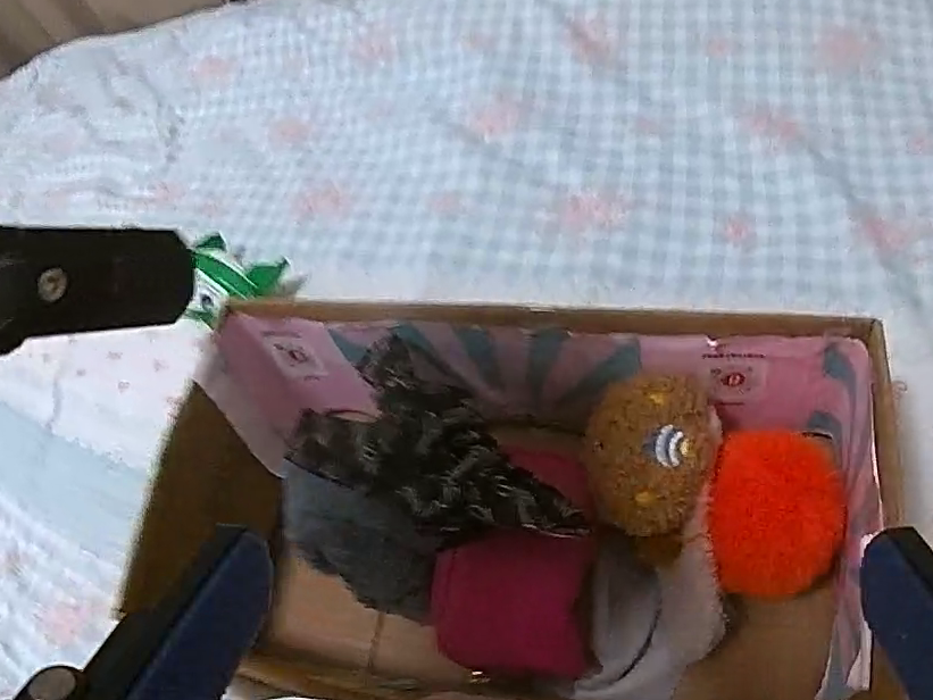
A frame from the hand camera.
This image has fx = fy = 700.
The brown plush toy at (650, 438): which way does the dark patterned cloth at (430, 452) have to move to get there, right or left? Right.
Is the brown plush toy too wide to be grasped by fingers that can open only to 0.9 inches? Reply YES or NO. YES.
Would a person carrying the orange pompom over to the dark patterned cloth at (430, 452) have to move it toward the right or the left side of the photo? Left.
